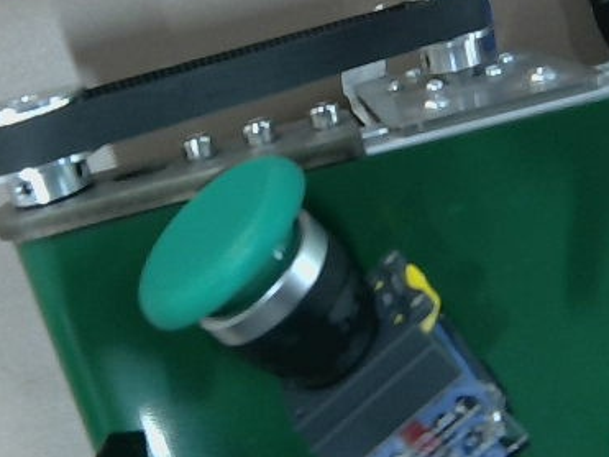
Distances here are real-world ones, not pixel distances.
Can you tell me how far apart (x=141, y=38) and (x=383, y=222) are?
98mm

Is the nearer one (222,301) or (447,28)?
(222,301)

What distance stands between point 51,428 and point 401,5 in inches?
6.94

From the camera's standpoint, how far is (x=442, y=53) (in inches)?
7.31

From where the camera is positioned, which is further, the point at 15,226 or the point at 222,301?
the point at 15,226

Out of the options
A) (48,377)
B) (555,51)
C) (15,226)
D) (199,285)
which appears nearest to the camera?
(199,285)

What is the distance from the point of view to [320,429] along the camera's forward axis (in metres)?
0.16

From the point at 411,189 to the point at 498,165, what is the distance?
19 mm

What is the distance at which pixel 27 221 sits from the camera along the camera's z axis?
0.527 feet

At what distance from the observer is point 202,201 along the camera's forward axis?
15.2 cm

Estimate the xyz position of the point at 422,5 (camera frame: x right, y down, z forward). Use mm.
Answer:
(28, -53, 177)

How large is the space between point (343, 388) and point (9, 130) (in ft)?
0.28

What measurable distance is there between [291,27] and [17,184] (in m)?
0.10

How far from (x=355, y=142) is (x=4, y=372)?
15.3 centimetres

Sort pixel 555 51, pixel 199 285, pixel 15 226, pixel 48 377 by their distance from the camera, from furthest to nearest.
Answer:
pixel 48 377 → pixel 555 51 → pixel 15 226 → pixel 199 285

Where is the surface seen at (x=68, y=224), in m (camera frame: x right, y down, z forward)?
(-0.049, -0.001, 0.160)

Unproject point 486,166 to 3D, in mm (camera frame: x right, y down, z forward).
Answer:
(39, -13, 162)

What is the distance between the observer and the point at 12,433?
256 mm

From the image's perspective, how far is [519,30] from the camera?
22.4 centimetres

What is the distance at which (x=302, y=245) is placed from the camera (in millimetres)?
145

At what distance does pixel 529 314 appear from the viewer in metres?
0.17

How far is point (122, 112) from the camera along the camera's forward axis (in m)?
0.16
